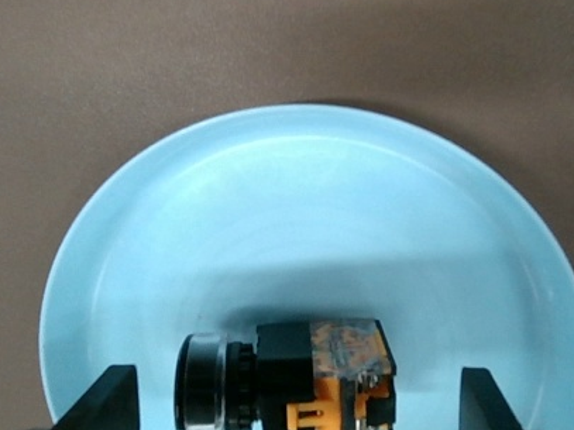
Is the pointing axis of your fingers within 0.035 m of the light blue plate at pixel (292, 212)?
a) No
b) Yes
a
tcp to the light blue plate at pixel (292, 212) along the approach axis, how far
Measure in meters.
0.022 m
